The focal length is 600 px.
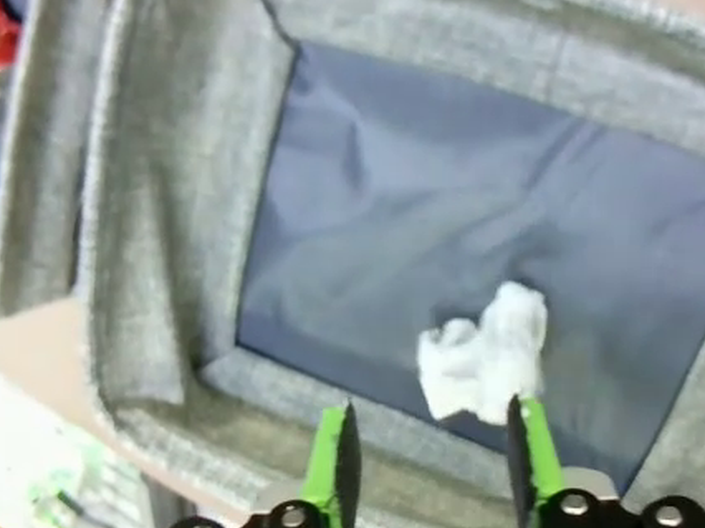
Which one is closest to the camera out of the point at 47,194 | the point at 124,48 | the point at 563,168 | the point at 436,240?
the point at 124,48

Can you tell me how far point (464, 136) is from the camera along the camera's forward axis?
0.247m

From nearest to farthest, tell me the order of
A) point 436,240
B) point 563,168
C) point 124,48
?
point 124,48 → point 563,168 → point 436,240

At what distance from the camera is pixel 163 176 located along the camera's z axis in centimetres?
26.2

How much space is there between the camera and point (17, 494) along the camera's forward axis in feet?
1.744

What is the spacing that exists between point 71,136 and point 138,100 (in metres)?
0.082

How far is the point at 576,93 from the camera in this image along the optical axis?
223 mm

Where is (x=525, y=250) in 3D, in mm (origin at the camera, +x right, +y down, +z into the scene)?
(72, -6, 248)

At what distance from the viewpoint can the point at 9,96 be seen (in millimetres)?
313

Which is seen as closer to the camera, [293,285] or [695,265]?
[695,265]

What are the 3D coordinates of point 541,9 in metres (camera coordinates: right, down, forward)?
(0.062, -0.086, 0.185)

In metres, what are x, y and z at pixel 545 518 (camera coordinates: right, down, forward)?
(0.034, 0.045, 0.097)

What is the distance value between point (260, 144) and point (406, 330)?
0.108 m

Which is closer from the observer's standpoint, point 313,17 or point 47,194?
point 313,17

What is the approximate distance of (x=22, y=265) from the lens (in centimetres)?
28.7

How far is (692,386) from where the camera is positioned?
228mm

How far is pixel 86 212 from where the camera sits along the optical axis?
0.731 feet

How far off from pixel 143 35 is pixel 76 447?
0.515 metres

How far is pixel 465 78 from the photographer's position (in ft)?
0.790

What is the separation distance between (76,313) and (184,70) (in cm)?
19.3

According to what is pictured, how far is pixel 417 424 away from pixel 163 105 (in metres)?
0.186

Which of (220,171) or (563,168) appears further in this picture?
(220,171)
